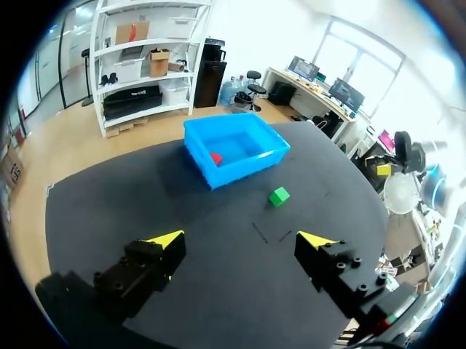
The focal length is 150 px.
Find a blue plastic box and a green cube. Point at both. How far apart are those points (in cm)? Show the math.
Blue plastic box: at (250, 147), depth: about 44.2 cm
Green cube: at (280, 195), depth: about 32.4 cm
Offset in the image plane: about 14.2 cm
Depth offset = 44.2 - 32.4 = 11.8 cm
Distance = sqrt(offset in the image plane^2 + depth offset^2) = sqrt(14.2^2 + 11.8^2) = 18.5 cm
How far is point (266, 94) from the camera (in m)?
2.653
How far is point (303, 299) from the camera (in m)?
0.212
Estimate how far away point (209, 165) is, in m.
0.275
